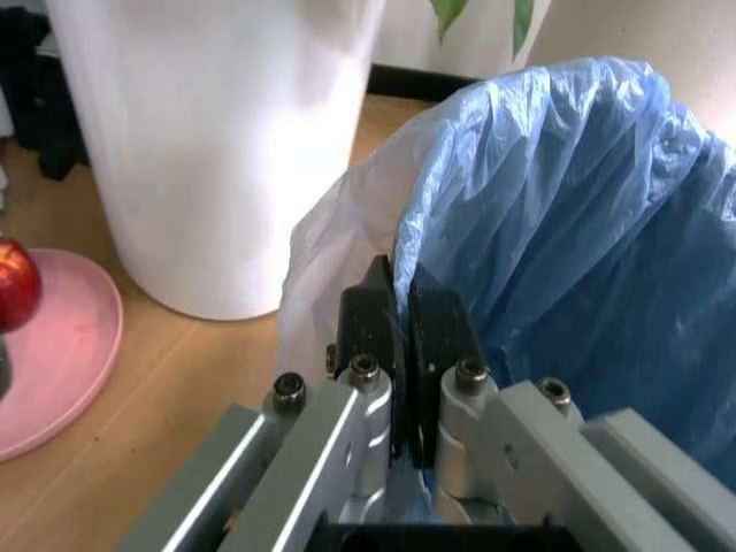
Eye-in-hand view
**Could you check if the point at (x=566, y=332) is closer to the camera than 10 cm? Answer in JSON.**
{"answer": false}

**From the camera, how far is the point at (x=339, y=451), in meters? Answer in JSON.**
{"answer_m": 0.074}

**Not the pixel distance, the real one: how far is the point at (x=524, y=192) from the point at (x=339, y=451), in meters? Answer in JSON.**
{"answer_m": 0.158}

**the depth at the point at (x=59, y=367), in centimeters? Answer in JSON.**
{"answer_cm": 43.8}

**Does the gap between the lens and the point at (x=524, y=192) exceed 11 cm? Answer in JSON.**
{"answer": true}

